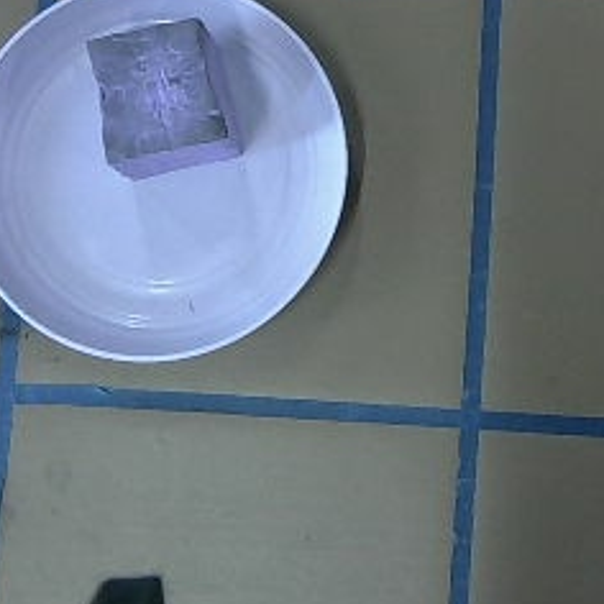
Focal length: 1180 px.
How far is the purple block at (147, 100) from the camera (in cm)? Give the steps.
Real span ≈ 5.8 cm
Edges: (103, 111), (222, 84)
Span in the image = sqrt((222 - 103)^2 + (111 - 84)^2) = 122 px
Depth = focal length * real span / span in the image = 1180 * 5.8 / 122 = 56.1 cm
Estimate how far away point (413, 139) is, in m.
0.635
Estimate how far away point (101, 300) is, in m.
0.614
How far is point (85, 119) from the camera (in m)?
0.630
